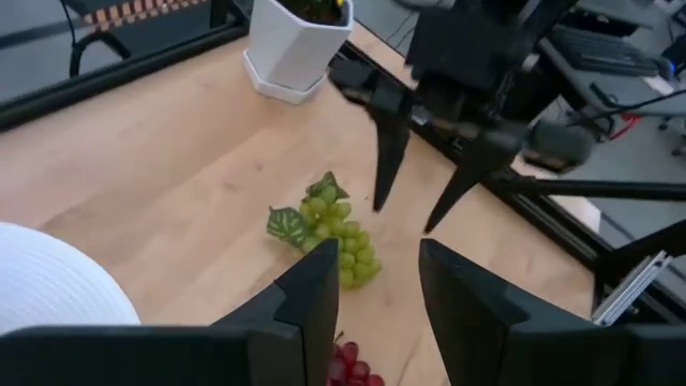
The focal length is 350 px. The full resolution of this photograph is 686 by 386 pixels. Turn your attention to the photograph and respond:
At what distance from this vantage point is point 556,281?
551 mm

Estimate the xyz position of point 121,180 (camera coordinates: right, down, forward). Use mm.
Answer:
(-247, -17, 380)

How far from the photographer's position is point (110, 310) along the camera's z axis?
12.25 inches

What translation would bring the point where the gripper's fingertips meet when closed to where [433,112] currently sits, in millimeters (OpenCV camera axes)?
(54, -80, 143)

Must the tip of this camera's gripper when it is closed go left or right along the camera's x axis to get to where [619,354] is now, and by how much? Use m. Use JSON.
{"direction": "right", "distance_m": 0.018}

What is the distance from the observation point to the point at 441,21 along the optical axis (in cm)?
20.3

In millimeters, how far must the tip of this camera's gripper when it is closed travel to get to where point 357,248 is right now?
284

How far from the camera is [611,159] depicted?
2.715m

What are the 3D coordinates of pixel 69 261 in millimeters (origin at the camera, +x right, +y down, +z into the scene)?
(-257, 60, 319)

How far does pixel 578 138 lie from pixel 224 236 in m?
0.342

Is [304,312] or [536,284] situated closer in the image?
[304,312]

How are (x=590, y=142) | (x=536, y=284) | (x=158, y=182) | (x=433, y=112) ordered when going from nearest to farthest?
(x=590, y=142) < (x=433, y=112) < (x=158, y=182) < (x=536, y=284)

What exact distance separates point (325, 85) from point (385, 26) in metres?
2.347

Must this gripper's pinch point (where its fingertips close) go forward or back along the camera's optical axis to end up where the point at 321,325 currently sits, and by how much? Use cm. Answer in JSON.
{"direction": "back", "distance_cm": 3.6}

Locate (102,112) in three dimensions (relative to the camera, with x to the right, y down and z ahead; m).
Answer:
(-0.293, -0.101, 0.414)

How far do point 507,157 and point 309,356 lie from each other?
0.210m

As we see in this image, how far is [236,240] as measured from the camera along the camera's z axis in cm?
39.3

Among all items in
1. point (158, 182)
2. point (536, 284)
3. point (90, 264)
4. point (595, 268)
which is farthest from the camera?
point (595, 268)

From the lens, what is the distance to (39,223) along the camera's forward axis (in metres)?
0.329

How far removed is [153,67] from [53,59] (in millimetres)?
1366

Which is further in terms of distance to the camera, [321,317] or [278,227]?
[278,227]

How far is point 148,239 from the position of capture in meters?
0.358

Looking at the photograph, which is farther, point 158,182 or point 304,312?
point 158,182

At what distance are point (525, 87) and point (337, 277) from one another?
1369 millimetres

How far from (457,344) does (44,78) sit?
5.935 feet

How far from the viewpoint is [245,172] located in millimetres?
447

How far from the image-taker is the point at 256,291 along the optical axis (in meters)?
0.371
